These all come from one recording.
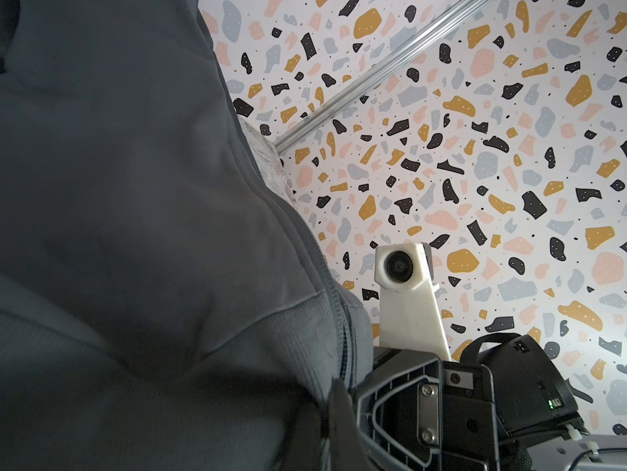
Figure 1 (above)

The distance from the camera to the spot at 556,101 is 58.1 cm.
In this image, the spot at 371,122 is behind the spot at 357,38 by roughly 10.8 cm.
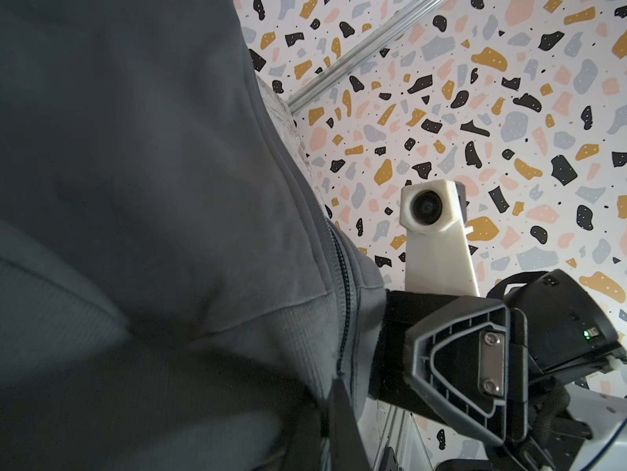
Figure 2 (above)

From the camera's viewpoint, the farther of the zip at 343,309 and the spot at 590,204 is the spot at 590,204.
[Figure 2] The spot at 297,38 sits 59.8 cm from the camera.
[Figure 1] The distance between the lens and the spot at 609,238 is 52.4 cm.
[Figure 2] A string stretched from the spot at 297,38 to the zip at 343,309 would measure 65.1 cm.
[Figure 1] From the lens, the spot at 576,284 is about 53.2 cm away.
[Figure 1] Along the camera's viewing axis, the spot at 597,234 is 53.1 cm out.
